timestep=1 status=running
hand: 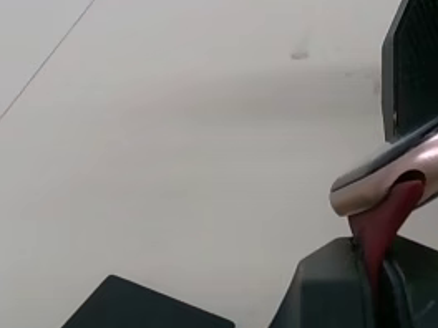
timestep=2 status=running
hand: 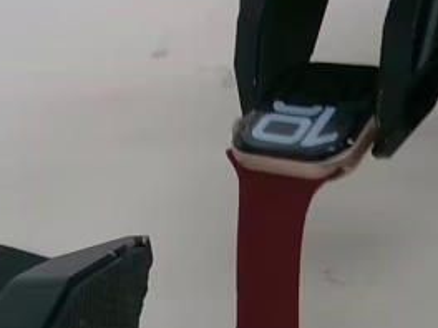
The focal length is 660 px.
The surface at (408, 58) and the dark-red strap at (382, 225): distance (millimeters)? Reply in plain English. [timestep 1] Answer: It comes to 66 mm.
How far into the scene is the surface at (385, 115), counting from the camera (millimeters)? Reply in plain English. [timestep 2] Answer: It's 152 mm away.
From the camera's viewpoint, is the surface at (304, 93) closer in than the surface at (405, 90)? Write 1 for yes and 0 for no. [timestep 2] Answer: 0
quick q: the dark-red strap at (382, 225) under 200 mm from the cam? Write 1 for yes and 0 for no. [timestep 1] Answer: 1
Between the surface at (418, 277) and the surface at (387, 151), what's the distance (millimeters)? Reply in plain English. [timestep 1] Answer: Best guess: 22 mm.
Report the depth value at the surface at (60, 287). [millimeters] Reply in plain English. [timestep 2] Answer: I'd say 76 mm.
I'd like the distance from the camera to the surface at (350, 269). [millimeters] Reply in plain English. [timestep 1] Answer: It's roughly 79 mm from the lens.
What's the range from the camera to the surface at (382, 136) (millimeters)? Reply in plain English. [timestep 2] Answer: 155 mm from the camera.
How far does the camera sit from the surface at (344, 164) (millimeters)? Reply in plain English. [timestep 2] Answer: Roughly 154 mm.
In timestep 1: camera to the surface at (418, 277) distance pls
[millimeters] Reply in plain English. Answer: Close to 74 mm.
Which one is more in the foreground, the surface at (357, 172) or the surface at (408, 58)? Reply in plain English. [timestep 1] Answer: Going with the surface at (357, 172).
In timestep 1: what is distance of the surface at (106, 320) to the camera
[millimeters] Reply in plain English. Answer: Roughly 228 mm from the viewpoint.
